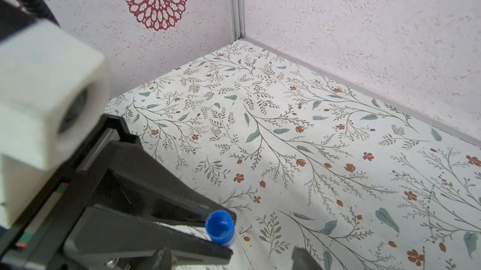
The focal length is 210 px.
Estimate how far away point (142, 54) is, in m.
0.609
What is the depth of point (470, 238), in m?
0.255
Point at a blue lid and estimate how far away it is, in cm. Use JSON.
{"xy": [218, 224], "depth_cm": 12.3}
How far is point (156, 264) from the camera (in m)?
0.081
